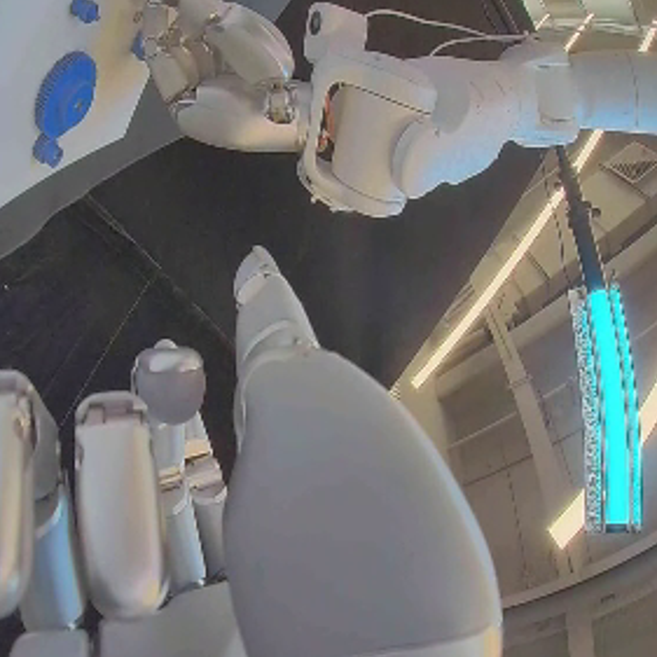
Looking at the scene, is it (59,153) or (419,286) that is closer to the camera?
(59,153)

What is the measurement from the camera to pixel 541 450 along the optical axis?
1.971 m

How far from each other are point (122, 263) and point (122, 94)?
20.49 inches

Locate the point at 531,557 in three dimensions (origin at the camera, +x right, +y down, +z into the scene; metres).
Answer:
(1.725, 1.363, 2.033)

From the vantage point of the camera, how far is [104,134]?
0.285 meters

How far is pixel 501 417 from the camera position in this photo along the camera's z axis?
263.6 cm

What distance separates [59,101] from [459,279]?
4.687 feet

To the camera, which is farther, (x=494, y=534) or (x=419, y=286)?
(x=494, y=534)

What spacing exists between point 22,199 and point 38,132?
0.066 m

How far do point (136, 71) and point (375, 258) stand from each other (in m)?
1.014

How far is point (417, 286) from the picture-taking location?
132.3cm

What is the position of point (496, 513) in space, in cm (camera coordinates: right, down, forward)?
(153.7, 121.3, 241.5)

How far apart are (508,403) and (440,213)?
203.1 cm

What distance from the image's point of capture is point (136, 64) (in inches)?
10.19

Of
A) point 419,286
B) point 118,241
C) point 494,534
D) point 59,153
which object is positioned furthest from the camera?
point 494,534

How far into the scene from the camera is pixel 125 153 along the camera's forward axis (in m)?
0.376

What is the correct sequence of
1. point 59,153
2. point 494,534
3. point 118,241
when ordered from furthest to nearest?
1. point 494,534
2. point 118,241
3. point 59,153

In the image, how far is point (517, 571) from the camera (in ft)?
6.718

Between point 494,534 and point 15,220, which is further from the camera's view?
point 494,534

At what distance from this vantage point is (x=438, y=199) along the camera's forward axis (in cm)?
121.1

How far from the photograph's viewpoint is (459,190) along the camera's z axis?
123.1cm

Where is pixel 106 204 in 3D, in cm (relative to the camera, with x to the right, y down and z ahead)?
(-55.1, -28.0, 66.4)

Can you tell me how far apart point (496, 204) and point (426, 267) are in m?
0.428
